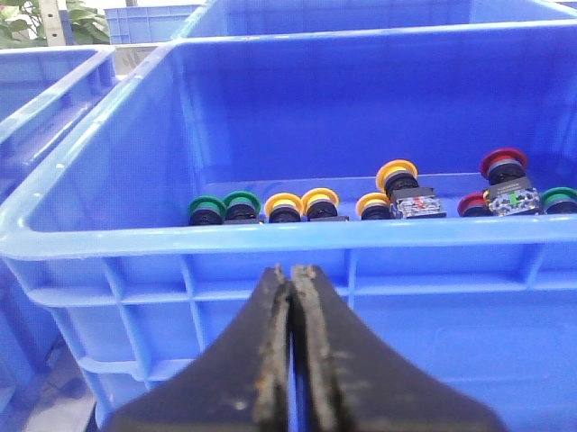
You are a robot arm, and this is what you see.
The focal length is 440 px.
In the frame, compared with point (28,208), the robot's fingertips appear lower.
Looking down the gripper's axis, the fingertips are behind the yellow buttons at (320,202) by 292 millimetres.
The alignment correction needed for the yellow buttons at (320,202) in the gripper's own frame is 34 millimetres right and 78 millimetres down.
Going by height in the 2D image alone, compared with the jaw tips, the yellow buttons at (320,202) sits higher.
